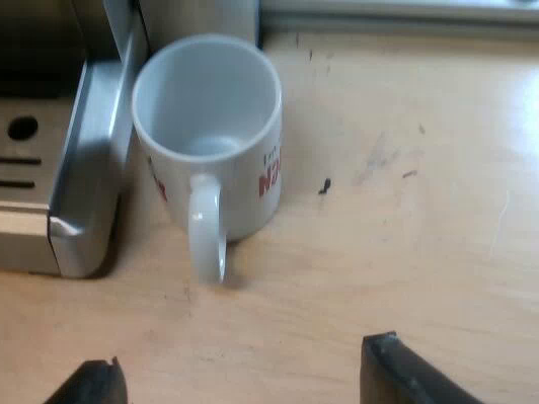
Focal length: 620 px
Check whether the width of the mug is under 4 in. Yep
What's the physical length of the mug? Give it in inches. Roughly 5.4 in
